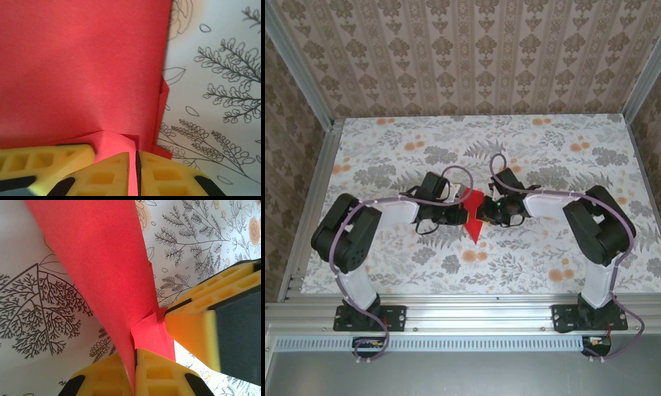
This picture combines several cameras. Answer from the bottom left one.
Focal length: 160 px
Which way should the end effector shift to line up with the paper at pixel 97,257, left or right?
left
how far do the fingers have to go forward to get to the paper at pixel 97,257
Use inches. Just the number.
1.0
